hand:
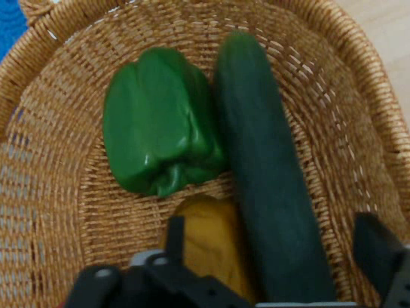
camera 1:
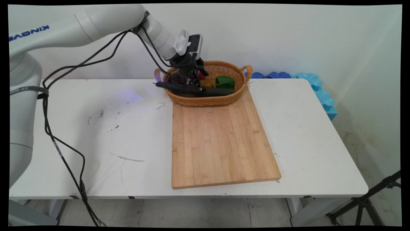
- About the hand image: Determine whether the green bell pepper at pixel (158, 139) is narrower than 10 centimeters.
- Yes
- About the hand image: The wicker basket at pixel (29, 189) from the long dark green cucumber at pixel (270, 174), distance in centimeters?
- ~18.0 centimeters
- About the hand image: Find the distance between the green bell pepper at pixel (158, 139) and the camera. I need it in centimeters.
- ~26.8 centimeters
